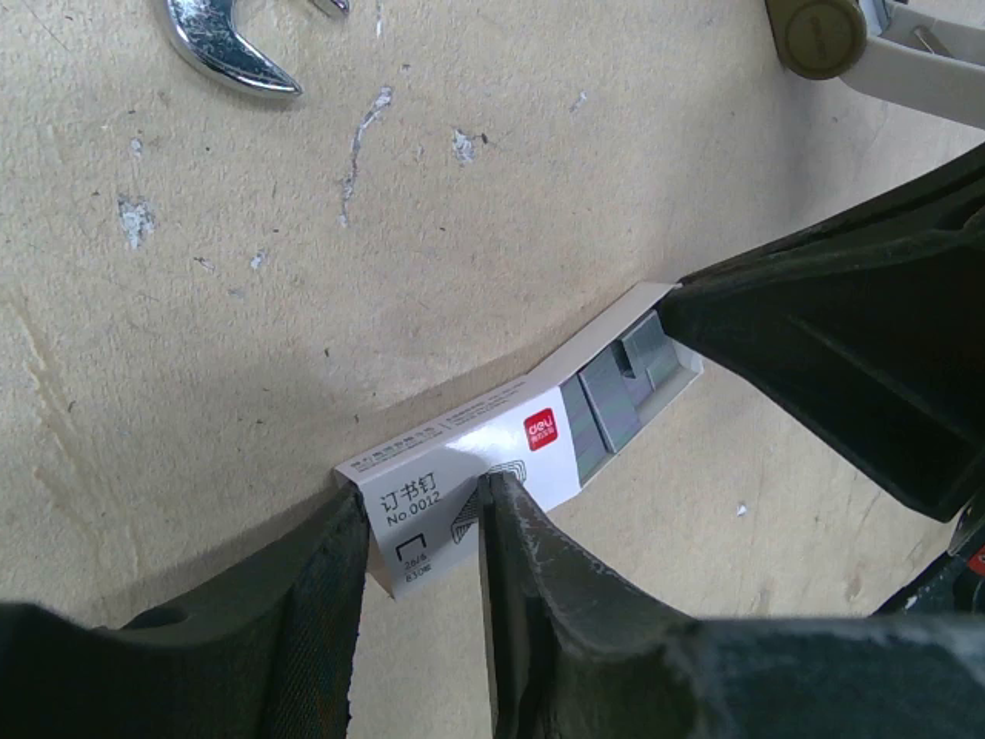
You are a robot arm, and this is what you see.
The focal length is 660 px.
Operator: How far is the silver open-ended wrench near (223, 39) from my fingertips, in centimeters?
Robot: About 10 cm from the silver open-ended wrench near (223, 39).
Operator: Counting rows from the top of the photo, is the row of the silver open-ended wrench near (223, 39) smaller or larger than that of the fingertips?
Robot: The row number is smaller for the silver open-ended wrench near (223, 39).
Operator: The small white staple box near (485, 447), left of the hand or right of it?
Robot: Right!
